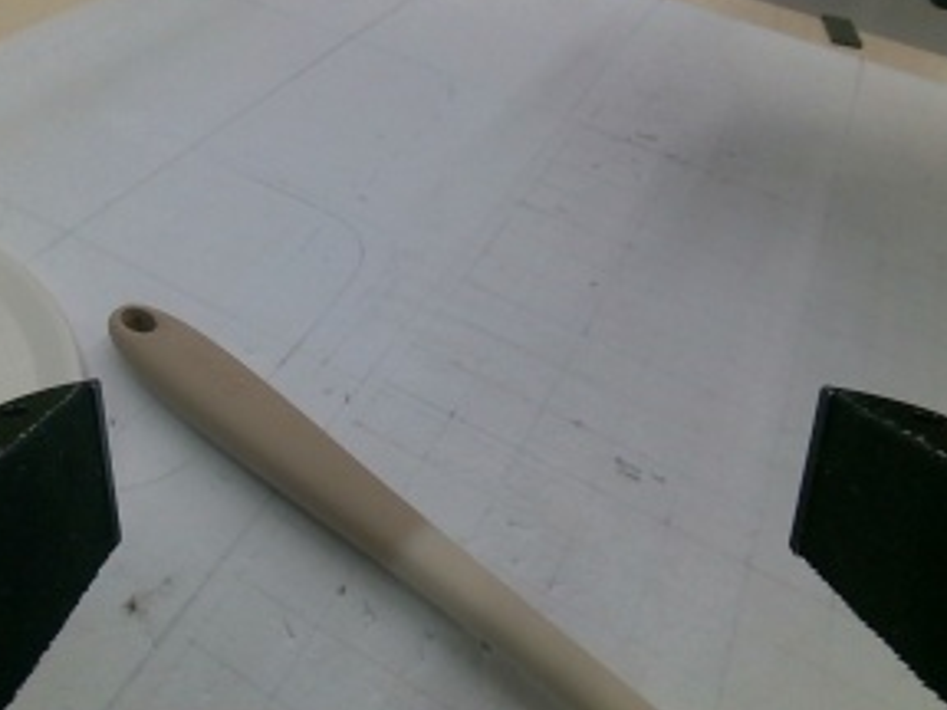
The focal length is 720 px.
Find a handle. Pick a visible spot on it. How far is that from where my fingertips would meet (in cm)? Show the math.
Where the fingertips would meet: at (442, 418), depth ≈ 11.4 cm
Handle: at (208, 389), depth ≈ 20.6 cm
Forward = object depth − fingertip depth = 20.6 − 11.4 = 9.2 cm
Right of the fingertips ≈ -5.9 cm
Down from the fingertips ≈ -0.2 cm
Distance = √(forward² + right² + down²) = √(9.2² + (-5.9)² + (-0.2)²) = 10.9 cm
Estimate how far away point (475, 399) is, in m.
0.23
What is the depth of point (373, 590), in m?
0.19
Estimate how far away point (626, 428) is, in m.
0.23
